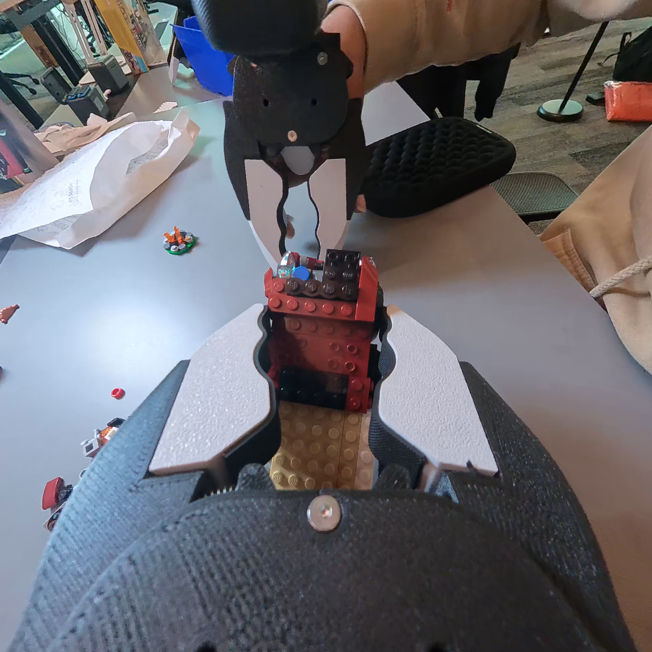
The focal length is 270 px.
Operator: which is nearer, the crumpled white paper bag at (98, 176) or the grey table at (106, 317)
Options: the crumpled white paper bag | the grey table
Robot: the grey table
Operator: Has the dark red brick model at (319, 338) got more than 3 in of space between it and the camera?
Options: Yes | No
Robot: Yes
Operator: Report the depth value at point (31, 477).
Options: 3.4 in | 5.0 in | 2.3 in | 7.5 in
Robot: 7.5 in
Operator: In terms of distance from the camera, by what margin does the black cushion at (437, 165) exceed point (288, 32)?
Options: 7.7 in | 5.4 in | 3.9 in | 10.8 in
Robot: 7.7 in
